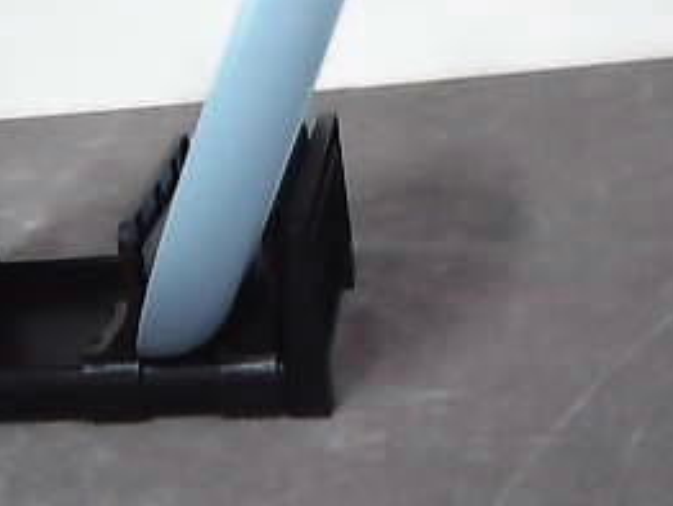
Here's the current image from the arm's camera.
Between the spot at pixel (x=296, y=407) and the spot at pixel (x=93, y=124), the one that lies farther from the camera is the spot at pixel (x=93, y=124).
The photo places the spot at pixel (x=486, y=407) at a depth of 412 mm.
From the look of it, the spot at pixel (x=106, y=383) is 425 mm from the camera.
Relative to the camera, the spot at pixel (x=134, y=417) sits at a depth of 428 mm.
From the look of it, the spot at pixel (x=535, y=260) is 512 mm from the camera.
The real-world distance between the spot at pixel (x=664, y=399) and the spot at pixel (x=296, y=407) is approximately 128 mm.
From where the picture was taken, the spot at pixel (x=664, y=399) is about 405 mm away.
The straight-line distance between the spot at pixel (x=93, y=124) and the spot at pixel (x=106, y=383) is 374 mm.
